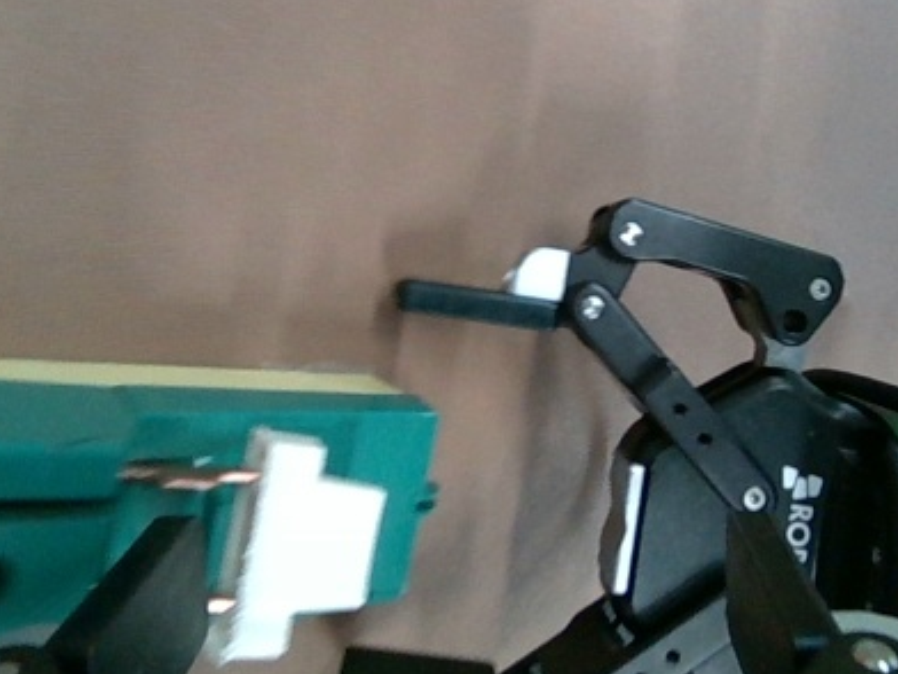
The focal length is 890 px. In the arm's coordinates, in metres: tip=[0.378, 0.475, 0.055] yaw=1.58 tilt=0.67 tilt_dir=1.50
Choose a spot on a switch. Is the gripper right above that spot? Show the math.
Switch: at (310, 535)
Going straight down, the gripper lands at: (381, 468)
Offset right in the picture ~ -0.023 m
Offset up in the picture ~ -0.001 m
Picture right, in the arm's axes = (cos(yaw), sin(yaw)) = (cos(1.58), sin(1.58)) = (-0.009, 1.000)
Picture up, in the arm's axes = (-sin(yaw), cos(yaw)) = (-1.000, -0.009)
Move = offset right * picture right + offset up * picture up = -0.023 * (-0.009, 1.000) + (-0.001) * (-1.000, -0.009) = (0.001, -0.023) m
Goal = tip + move = (0.378, 0.475) + (0.001, -0.023) = (0.379, 0.452) m
Distance to move = sqrt(0.001**2 + (-0.023)**2) = 0.023 m
Lined up (within 0.02 m)? 0.023 >= 0.02, so no
